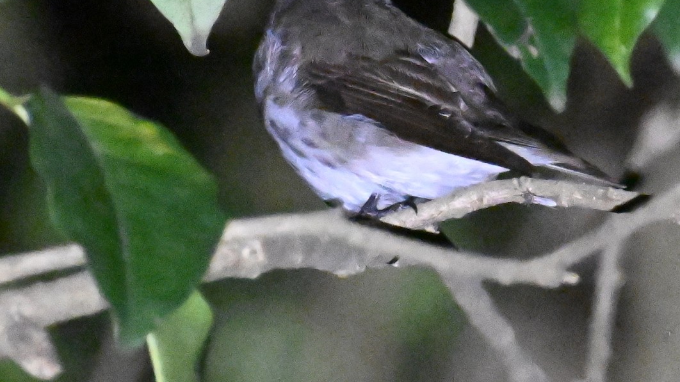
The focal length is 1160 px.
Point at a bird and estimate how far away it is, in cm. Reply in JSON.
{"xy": [388, 101], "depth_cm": 30.6}
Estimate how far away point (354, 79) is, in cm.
31.9
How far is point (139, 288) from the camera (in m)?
0.205
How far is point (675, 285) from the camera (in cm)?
34.7
